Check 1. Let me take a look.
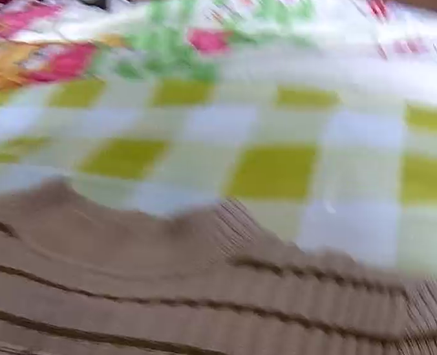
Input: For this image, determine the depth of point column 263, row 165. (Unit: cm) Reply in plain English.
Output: Depth: 32.2cm.
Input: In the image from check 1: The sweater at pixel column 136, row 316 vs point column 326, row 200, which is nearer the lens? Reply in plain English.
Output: The sweater at pixel column 136, row 316 is the nearer one.
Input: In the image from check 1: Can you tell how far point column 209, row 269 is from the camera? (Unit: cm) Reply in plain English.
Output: Looks like 22.9cm.
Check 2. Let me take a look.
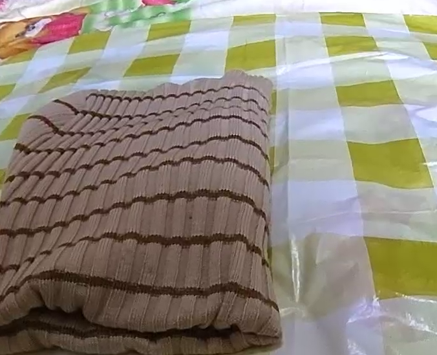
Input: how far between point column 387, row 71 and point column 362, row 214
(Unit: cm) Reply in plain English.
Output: Roughly 22.6cm in a straight line.
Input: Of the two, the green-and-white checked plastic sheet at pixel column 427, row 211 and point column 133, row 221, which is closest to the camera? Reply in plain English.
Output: Point column 133, row 221 is nearer.
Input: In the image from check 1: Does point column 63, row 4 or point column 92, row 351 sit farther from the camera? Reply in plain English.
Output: Point column 63, row 4, it's more distant.
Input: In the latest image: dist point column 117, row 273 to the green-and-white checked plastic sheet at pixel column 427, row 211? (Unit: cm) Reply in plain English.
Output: It's about 18.6cm.
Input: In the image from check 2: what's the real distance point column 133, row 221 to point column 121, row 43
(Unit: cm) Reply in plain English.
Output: Around 44.0cm, point to point.
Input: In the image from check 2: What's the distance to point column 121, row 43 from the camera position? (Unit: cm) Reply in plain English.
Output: 62.1cm from the camera.
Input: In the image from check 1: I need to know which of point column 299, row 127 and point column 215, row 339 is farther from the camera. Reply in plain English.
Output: Point column 299, row 127 is more distant.
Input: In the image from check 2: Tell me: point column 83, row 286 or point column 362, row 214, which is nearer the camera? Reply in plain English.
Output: Looks like point column 83, row 286.
